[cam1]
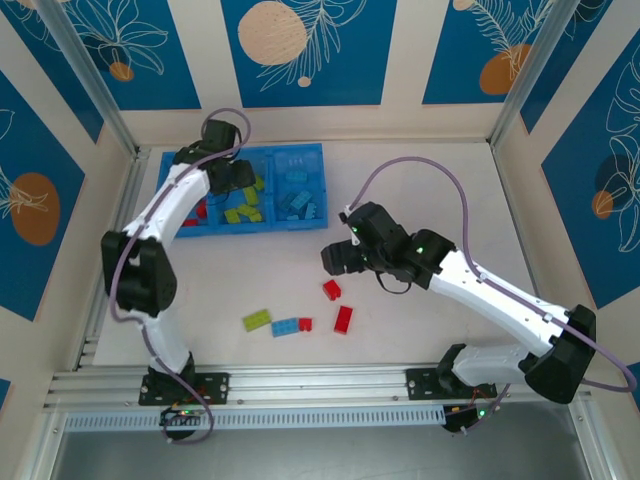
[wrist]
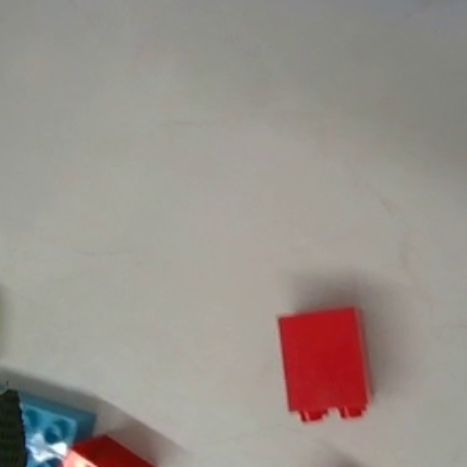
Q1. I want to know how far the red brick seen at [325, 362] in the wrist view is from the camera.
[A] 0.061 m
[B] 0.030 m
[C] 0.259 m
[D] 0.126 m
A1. C

